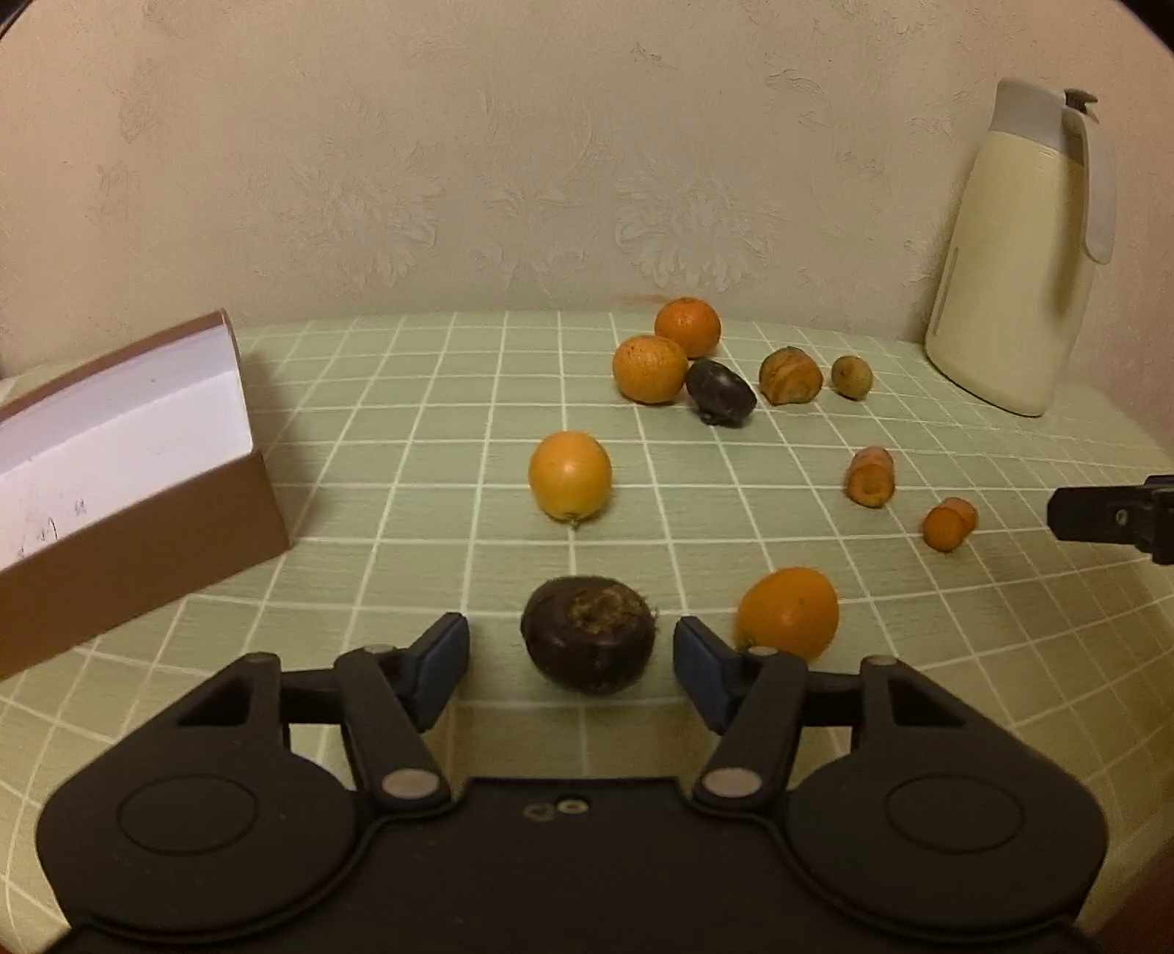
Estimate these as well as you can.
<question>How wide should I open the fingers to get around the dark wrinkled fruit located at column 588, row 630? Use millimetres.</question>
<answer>38 millimetres</answer>
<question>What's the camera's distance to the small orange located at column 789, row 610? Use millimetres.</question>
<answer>152 millimetres</answer>
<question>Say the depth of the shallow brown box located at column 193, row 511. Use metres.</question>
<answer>0.157 metres</answer>
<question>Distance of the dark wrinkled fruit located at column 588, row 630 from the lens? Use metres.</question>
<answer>0.146 metres</answer>
